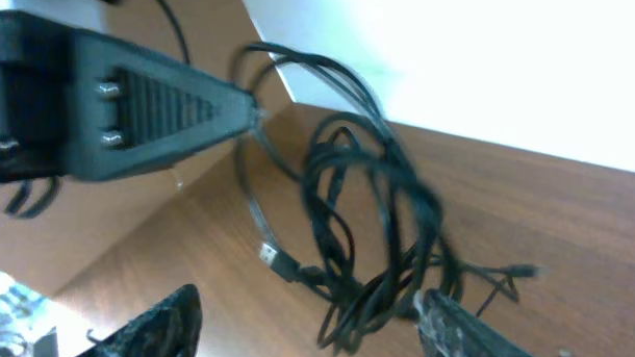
Which is farther from the spot the photo was taken from, the point at x=128, y=285 or the point at x=199, y=17?
the point at x=199, y=17
How far does the point at x=47, y=269 lie from the point of view of this shot?
0.765 meters
Where along the depth axis is the point at x=99, y=134, counting from the camera?
0.147 meters
Compute the norm of the vector from the point at x=128, y=285 to the point at x=599, y=55.
0.882 meters
If you measured straight from the point at x=541, y=81 to the point at x=199, y=17 with a ruler, what would you get?
0.738 meters
